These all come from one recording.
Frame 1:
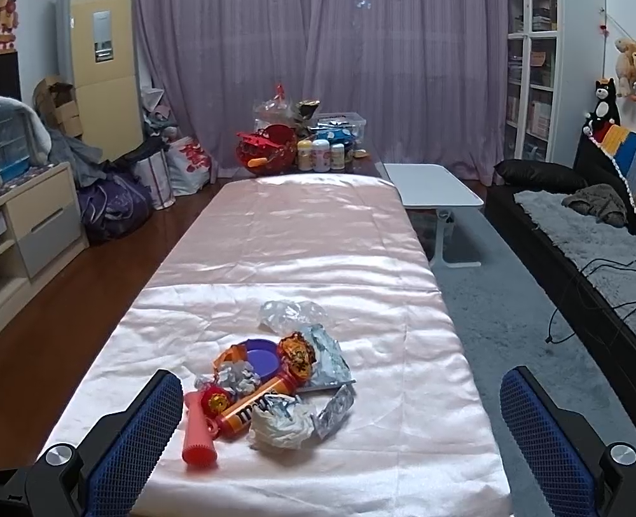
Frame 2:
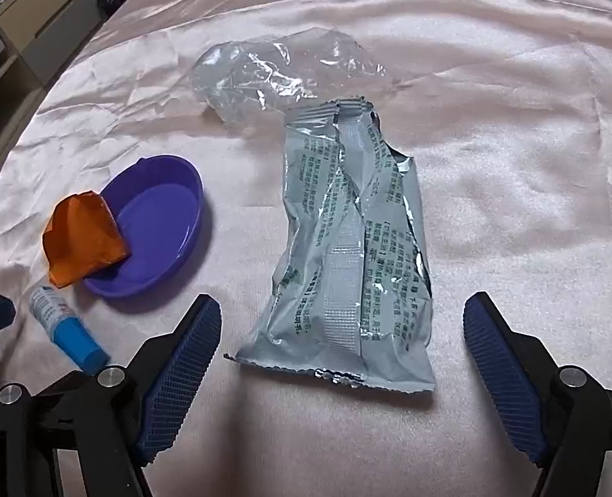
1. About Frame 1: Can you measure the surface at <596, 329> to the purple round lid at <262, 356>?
roughly 96.4 cm
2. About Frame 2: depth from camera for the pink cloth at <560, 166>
roughly 13.5 cm
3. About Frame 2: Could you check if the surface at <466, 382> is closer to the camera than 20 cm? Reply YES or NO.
YES
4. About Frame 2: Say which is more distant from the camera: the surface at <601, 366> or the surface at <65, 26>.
the surface at <65, 26>
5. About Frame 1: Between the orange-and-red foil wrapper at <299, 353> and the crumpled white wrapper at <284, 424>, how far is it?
roughly 10.6 cm
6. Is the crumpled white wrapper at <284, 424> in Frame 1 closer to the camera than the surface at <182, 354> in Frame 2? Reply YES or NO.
NO
